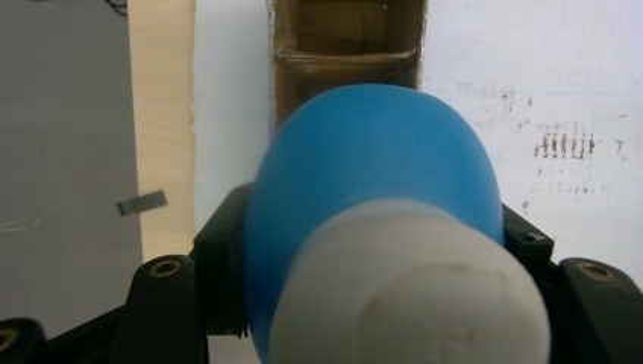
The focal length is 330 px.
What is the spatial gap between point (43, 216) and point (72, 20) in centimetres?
64.3

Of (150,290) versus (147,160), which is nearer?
(150,290)

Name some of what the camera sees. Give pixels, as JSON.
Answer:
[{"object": "white cap", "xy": [410, 291]}]

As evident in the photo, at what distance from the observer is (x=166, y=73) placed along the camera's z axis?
1.330ft

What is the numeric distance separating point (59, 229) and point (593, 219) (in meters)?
1.421

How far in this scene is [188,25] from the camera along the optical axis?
1.292 feet

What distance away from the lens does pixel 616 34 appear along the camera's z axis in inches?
14.83

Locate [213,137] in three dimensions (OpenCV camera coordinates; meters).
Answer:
(-0.135, -0.056, 0.409)

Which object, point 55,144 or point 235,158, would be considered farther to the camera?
point 55,144

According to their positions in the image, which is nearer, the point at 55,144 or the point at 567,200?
the point at 567,200

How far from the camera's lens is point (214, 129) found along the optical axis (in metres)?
0.407

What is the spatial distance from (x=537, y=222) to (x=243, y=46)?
0.423 meters

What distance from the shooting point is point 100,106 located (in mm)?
1037

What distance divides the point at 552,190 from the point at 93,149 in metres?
1.224

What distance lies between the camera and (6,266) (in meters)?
1.136

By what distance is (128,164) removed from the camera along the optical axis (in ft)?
3.485

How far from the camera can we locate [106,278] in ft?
3.728

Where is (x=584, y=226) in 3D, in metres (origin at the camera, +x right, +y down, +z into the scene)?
(0.333, 0.056, 0.413)
